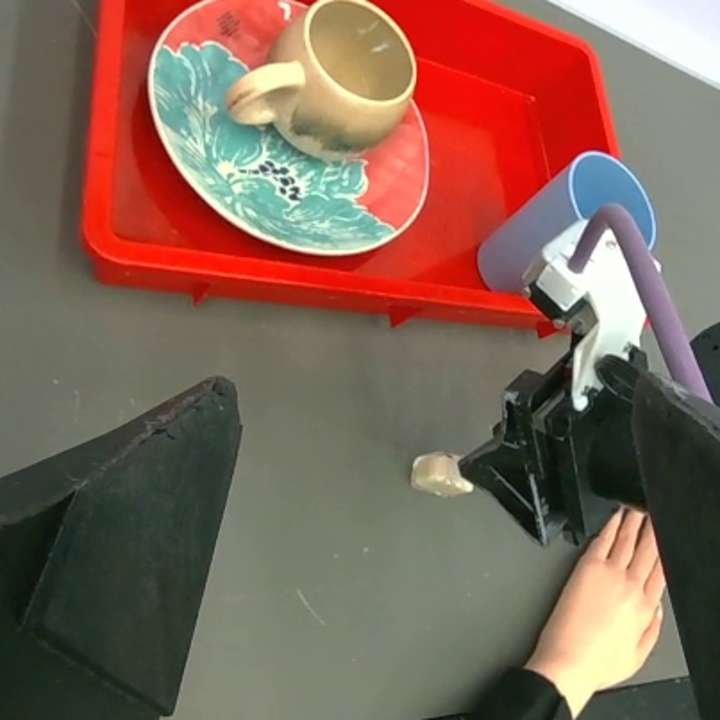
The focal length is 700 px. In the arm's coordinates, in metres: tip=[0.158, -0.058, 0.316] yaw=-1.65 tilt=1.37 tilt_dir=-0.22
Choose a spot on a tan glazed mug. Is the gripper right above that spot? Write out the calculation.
Tan glazed mug: pixel (334, 86)
Where the gripper would land: (132, 541)
Error right in the image ≈ 0.052 m
Error up in the image ≈ 0.268 m
Image right, in the arm's axes = (cos(yaw), sin(yaw)) = (cos(-1.65), sin(-1.65)) = (-0.079, -0.997)
Image up, in the arm's axes = (-sin(yaw), cos(yaw)) = (0.997, -0.079)
Move = error right × image right + error up × image up = 0.052 × (-0.079, -0.997) + 0.268 × (0.997, -0.079) = (0.263, -0.073) m
Goal = tip + move = (0.158, -0.058) + (0.263, -0.073) = (0.421, -0.131) m
Length of the move = √(0.263² + (-0.073)²) = 0.273 m
Lined up (within 0.02 m)? 0.273 ≥ 0.02, so no
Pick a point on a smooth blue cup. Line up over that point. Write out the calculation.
Smooth blue cup: pixel (595, 183)
Where the gripper would land: (132, 541)
Error right in the image ≈ 0.271 m
Error up in the image ≈ 0.274 m
Image right, in the arm's axes = (cos(yaw), sin(yaw)) = (cos(-1.65), sin(-1.65)) = (-0.079, -0.997)
Image up, in the arm's axes = (-sin(yaw), cos(yaw)) = (0.997, -0.079)
Move = error right × image right + error up × image up = 0.271 × (-0.079, -0.997) + 0.274 × (0.997, -0.079) = (0.252, -0.292) m
Goal = tip + move = (0.158, -0.058) + (0.252, -0.292) = (0.410, -0.350) m
Length of the move = √(0.252² + (-0.292)²) = 0.386 m
Lined up before moving (within 0.02 m)? 0.386 ≥ 0.02, so no
